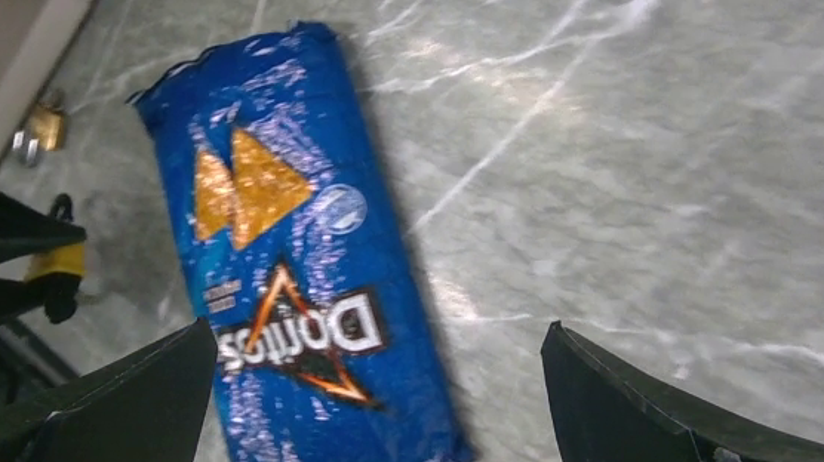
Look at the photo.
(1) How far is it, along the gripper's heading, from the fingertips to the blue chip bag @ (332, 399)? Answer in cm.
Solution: Approximately 8.4 cm.
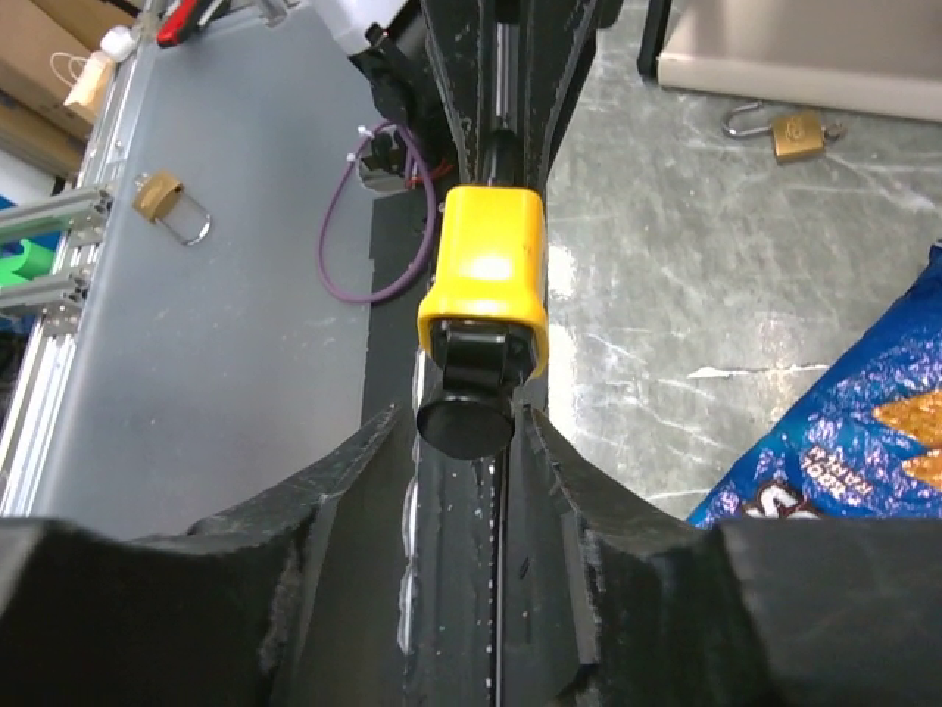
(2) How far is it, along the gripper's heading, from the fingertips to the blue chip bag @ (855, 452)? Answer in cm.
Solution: Approximately 8.7 cm.
